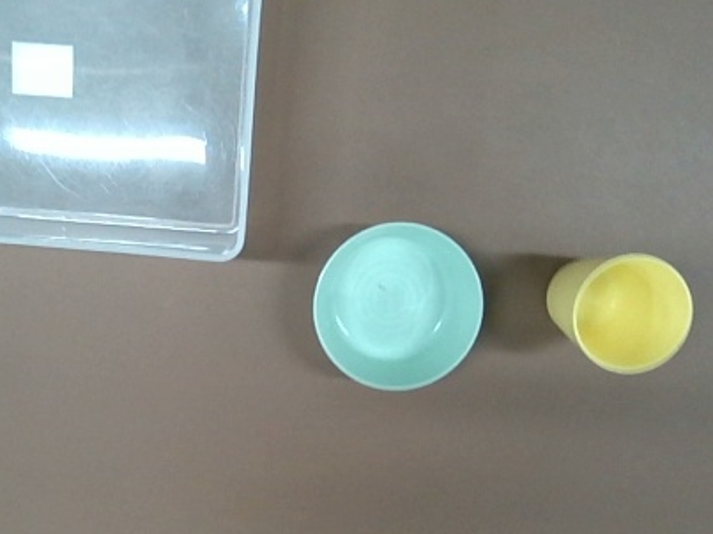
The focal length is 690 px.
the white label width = 4 centimeters
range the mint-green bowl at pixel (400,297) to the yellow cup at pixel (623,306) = 16 centimeters
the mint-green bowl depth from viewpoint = 52 centimeters
